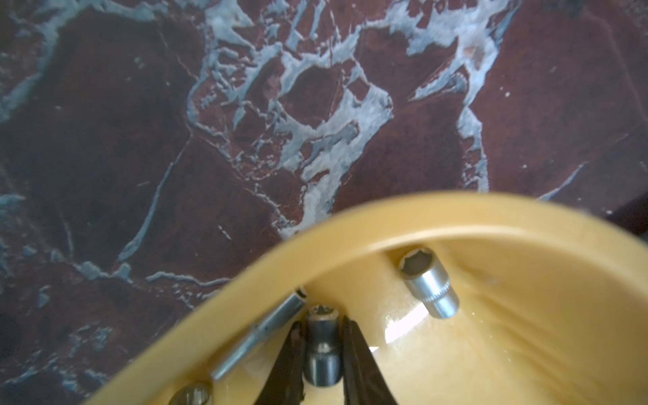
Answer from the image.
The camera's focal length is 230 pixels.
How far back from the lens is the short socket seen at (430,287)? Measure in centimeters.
approx. 8.2 centimeters
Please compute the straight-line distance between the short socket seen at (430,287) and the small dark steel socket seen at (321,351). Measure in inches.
approx. 1.8 inches
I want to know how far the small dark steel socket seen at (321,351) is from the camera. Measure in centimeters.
approx. 8.4 centimeters
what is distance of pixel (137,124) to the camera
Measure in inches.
approx. 3.7 inches
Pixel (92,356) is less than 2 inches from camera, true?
no
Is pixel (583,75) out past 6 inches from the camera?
no
